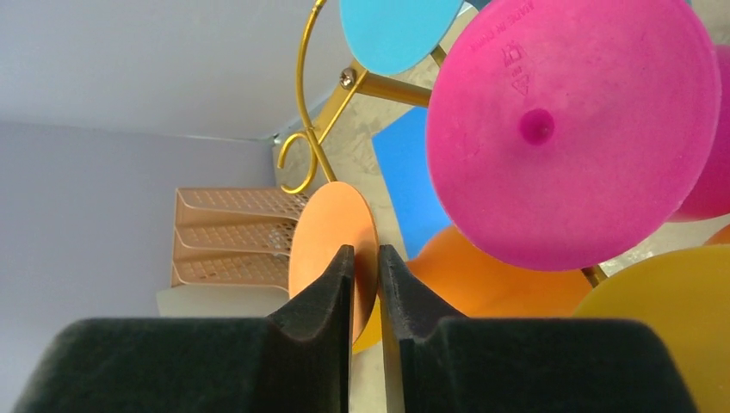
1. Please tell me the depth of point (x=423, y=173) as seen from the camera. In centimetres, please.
56.7 cm
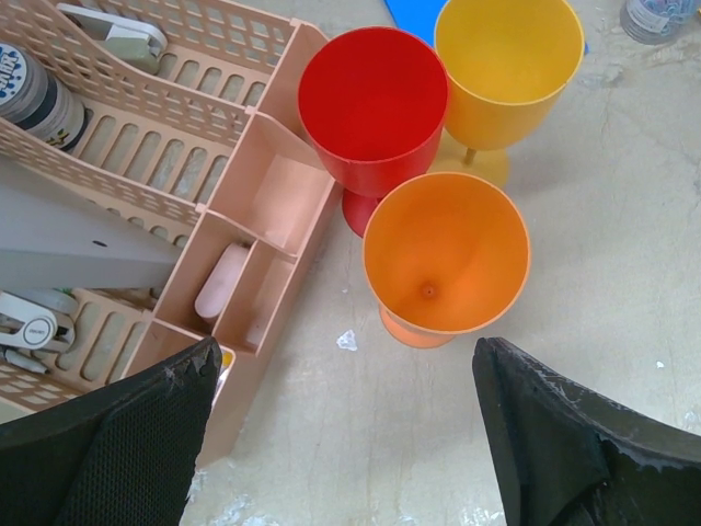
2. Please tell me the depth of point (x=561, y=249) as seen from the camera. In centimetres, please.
39.0 cm
